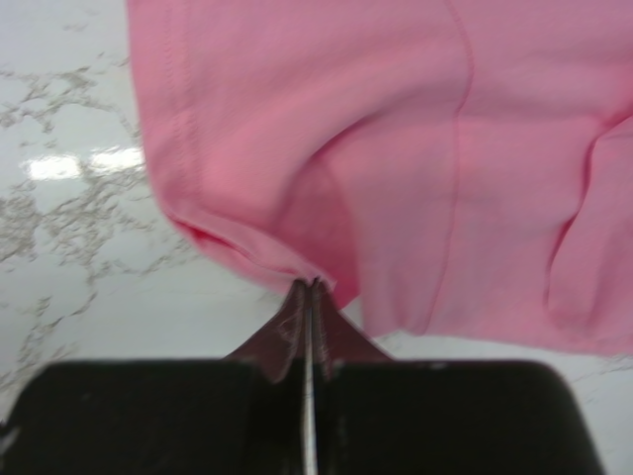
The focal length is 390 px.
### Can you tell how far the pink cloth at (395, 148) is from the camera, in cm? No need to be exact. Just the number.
17

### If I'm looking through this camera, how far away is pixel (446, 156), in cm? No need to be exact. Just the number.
17

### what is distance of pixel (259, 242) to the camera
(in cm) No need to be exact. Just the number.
16

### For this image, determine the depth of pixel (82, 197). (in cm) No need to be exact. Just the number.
17

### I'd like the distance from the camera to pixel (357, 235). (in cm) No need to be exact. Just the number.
17

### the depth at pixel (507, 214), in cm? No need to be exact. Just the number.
19

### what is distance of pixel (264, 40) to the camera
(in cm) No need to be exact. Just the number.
15

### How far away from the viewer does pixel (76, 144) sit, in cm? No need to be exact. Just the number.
16

